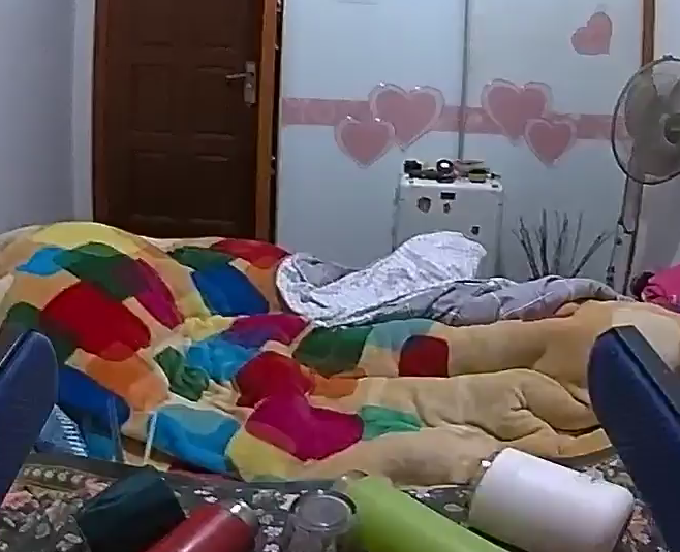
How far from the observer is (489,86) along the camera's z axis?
7.706ft

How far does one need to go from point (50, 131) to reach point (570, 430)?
2.597 meters

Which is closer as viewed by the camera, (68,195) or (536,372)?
(536,372)

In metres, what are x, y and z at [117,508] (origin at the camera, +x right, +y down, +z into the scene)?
(-0.187, 0.208, 0.502)

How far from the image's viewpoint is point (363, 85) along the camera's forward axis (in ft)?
7.712

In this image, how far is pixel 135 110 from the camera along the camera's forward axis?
9.645 feet

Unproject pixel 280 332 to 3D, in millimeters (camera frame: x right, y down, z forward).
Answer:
(-105, 102, 1131)

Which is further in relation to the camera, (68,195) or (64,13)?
(68,195)

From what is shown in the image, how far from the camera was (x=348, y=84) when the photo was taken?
234.9cm

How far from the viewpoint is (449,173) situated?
7.234 feet

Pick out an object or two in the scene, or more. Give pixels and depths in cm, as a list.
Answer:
- colourful patchwork quilt (278, 354): 101.6 cm
- dark green cup (128, 514): 50.2 cm
- lime green tumbler (429, 545): 48.6 cm
- white cup (550, 509): 50.2 cm

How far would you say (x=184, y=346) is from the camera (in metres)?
1.108

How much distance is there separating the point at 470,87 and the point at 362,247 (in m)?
0.761

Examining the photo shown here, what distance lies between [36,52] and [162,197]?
3.187ft

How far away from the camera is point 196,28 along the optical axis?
2.819m

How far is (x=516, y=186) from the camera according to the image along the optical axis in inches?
96.88

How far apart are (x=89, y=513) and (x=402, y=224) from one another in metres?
1.767

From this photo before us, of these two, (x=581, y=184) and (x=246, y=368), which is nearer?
(x=246, y=368)
